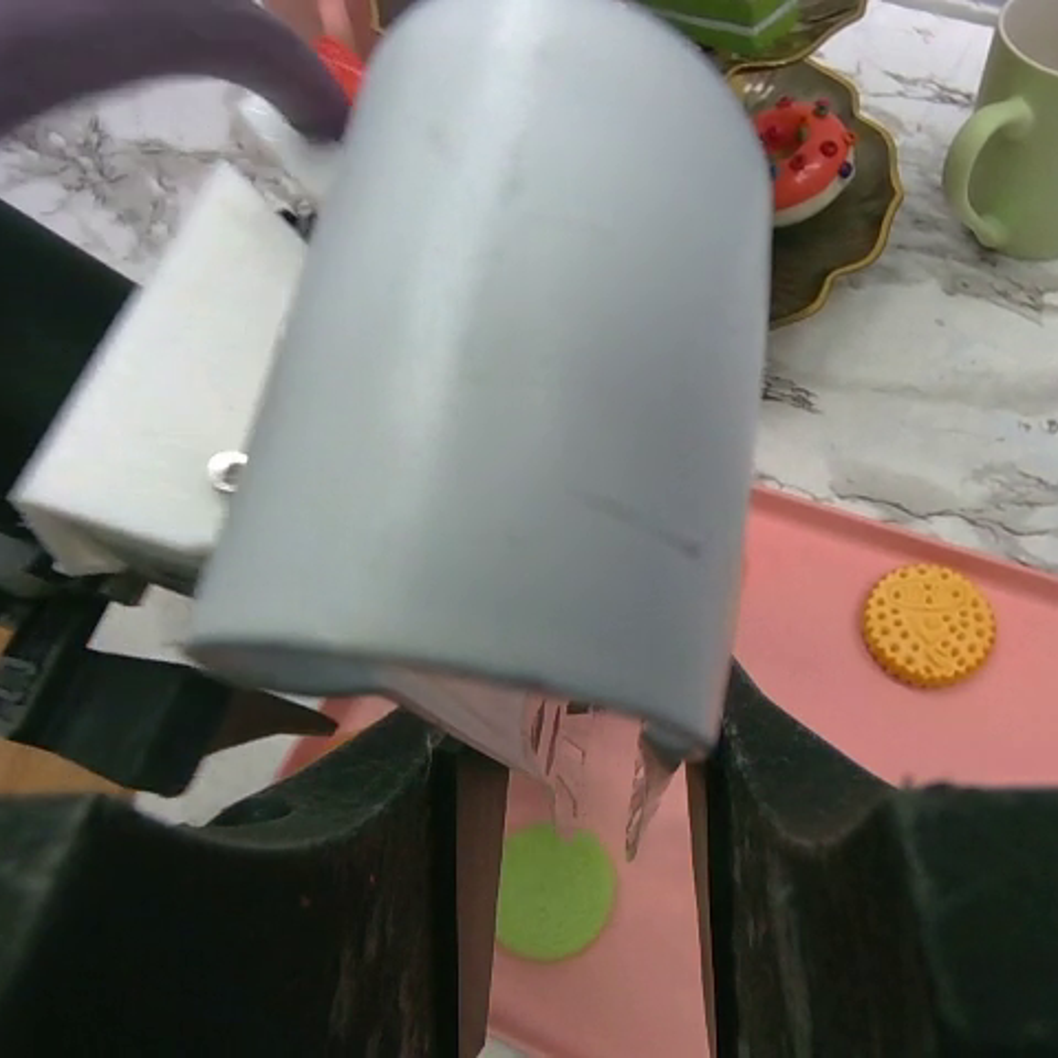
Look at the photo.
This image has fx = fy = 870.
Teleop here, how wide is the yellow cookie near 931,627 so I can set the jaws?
about 5 cm
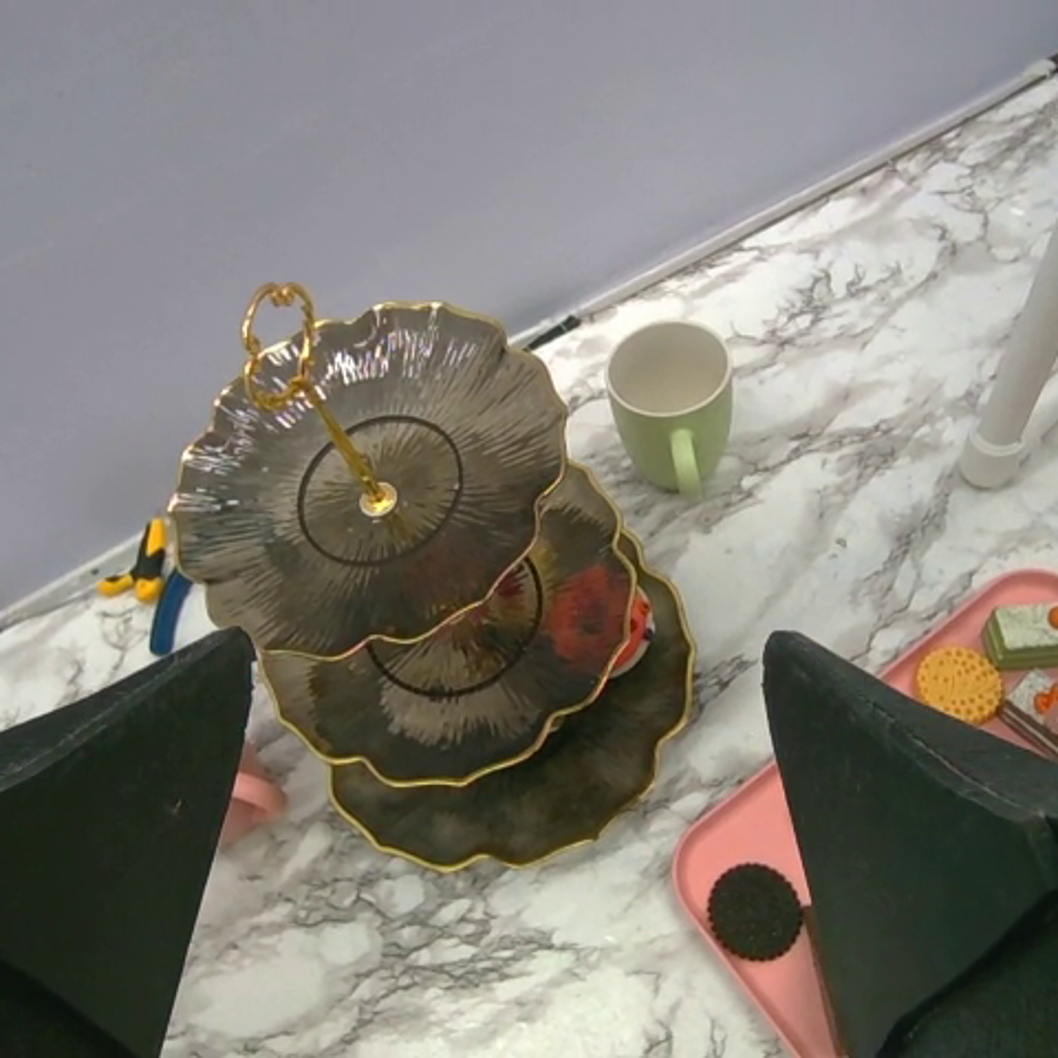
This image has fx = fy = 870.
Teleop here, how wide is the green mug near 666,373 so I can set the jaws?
about 8 cm
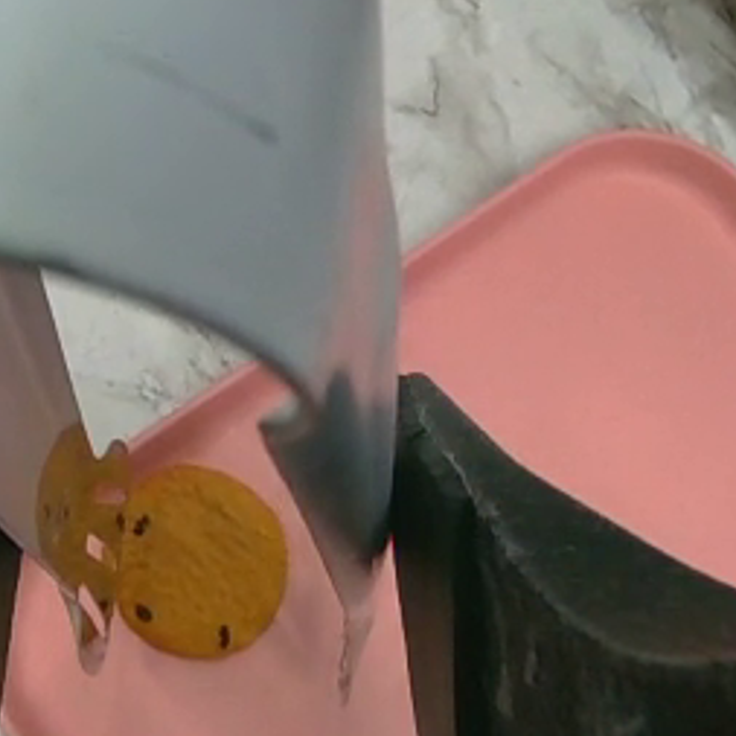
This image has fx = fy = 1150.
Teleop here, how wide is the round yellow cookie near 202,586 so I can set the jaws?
about 4 cm
